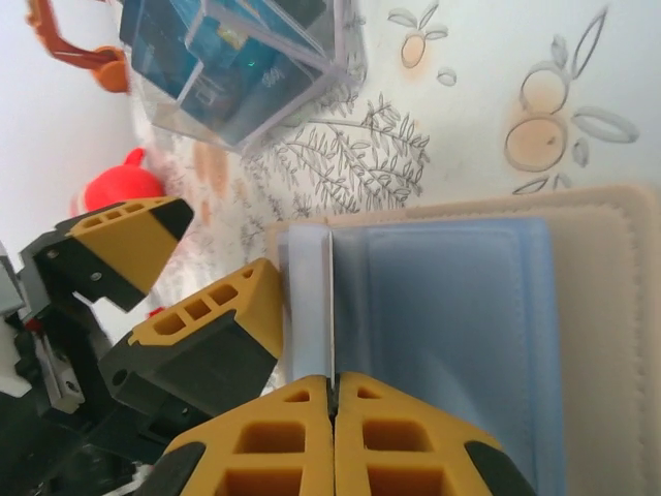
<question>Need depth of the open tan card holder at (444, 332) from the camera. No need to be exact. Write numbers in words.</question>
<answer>four inches</answer>
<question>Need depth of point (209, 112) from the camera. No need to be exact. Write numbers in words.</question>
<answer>seven inches</answer>
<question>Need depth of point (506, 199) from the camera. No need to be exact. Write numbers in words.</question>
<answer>three inches</answer>
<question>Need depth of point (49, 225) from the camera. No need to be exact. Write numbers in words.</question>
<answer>twenty-four inches</answer>
